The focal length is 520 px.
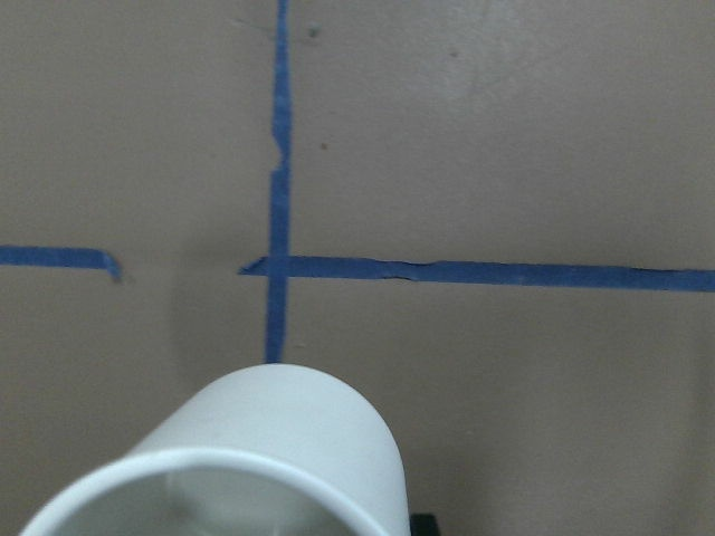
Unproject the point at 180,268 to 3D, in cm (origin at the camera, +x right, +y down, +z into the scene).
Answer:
(-8.6, 0.1, 24.8)

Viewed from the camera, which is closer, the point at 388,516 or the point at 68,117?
the point at 388,516

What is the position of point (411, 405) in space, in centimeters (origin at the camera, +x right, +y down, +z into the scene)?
(2.4, 6.4, 23.7)

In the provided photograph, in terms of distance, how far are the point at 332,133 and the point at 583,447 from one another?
18.3cm

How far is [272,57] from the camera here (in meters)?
0.246

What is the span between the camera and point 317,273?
0.793 feet

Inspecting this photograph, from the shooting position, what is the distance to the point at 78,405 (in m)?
0.252

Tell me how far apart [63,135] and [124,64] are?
0.047 m

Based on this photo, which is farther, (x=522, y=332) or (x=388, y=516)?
(x=522, y=332)

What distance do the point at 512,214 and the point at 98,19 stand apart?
0.729ft

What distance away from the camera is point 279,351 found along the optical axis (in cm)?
24.3

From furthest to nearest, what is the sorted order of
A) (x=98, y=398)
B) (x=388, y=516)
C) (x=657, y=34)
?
(x=98, y=398), (x=657, y=34), (x=388, y=516)

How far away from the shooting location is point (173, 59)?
0.821 feet

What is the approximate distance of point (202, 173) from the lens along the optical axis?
248 mm

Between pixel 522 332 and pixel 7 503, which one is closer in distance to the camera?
pixel 522 332

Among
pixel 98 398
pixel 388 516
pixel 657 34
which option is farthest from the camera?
pixel 98 398

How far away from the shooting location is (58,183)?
255 millimetres

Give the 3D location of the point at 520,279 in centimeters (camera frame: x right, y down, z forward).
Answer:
(7.3, 0.6, 23.4)

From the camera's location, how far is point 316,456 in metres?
0.111

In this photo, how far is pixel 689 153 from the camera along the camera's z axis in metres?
0.228

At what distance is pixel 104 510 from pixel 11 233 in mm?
188

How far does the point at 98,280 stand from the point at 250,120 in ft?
0.353

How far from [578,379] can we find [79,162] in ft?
0.844
